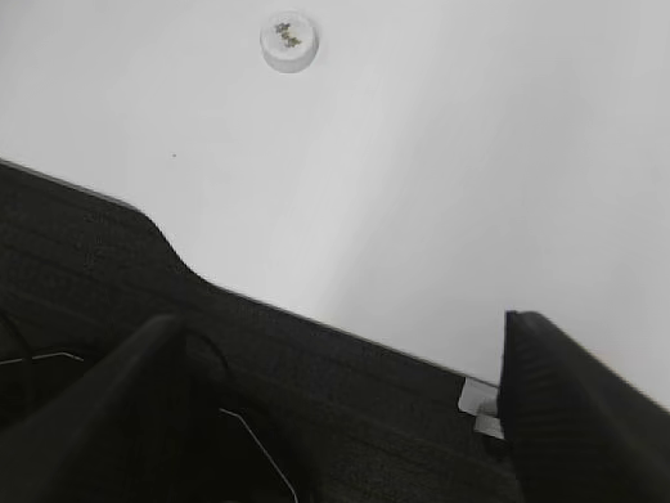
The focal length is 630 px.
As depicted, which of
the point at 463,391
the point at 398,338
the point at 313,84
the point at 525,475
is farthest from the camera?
the point at 463,391

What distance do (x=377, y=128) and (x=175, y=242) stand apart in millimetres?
117

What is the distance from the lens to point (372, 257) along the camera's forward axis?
309mm

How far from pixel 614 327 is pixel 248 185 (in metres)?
0.19

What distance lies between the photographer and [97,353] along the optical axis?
1.10 meters

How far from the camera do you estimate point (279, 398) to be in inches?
42.17

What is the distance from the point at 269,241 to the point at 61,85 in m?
0.14

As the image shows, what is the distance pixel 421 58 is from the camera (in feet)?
1.08

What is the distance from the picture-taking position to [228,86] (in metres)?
0.33

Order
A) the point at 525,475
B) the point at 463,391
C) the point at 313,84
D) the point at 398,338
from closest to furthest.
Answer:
the point at 525,475 → the point at 398,338 → the point at 313,84 → the point at 463,391

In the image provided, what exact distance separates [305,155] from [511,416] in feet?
0.74

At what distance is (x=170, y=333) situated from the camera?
109mm

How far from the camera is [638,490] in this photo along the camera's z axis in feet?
0.23

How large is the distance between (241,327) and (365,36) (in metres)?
0.82

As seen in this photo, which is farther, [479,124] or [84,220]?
[84,220]

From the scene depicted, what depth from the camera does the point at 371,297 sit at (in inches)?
12.05

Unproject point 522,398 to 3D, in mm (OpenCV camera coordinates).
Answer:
(32, 25, 108)

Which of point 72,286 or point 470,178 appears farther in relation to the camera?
point 72,286

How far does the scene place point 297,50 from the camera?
322 mm

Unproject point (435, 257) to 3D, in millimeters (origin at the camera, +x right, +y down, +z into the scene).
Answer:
(49, 3, 307)

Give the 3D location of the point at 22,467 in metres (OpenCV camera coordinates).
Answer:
(-0.035, 0.024, 0.074)

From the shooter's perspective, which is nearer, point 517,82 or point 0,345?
point 517,82

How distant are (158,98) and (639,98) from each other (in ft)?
0.82
